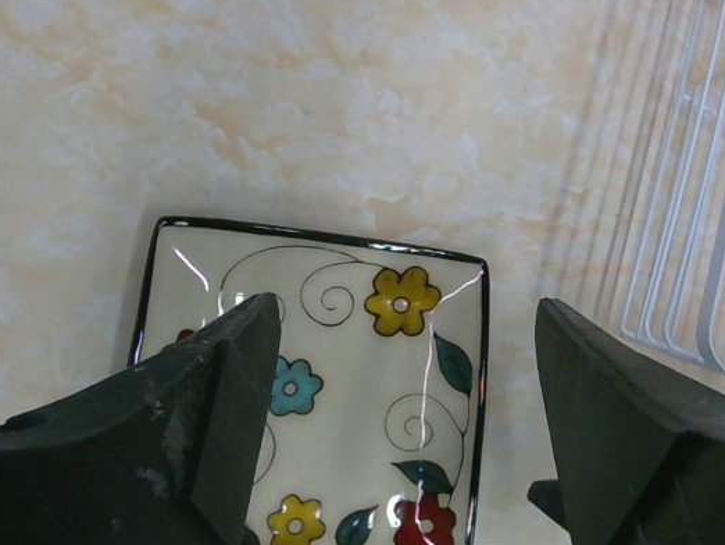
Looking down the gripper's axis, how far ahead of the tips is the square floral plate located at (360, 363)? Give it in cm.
About 10.2 cm
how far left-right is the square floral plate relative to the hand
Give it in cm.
2.7 cm left
